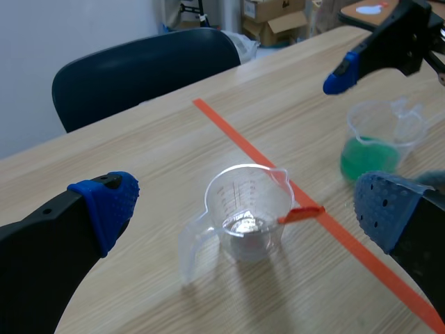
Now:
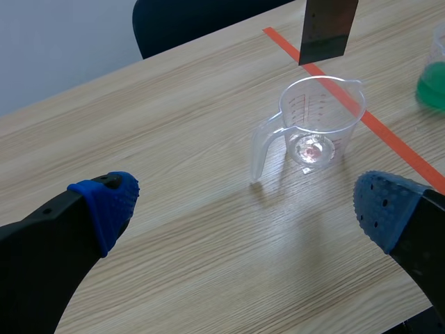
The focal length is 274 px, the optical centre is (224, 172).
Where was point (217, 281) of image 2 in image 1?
out of view
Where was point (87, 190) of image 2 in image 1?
on the gripper
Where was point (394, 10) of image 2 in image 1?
[311, 84]
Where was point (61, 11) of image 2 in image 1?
out of view
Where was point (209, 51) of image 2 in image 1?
[137, 125]
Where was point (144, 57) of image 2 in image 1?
[67, 131]
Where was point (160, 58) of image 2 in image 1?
[82, 133]
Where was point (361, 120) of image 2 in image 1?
[294, 201]
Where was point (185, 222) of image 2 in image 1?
out of view
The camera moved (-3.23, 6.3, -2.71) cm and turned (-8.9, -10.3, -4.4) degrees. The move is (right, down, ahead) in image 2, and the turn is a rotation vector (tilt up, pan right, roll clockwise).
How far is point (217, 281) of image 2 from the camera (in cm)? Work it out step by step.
Same point in image 1: out of view, so can't triangulate
Depth by eye ≈ 29.8 cm
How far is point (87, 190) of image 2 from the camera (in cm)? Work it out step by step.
Same point in image 1: it moves with the camera, so can't triangulate
Depth by eye ≈ 8.4 cm
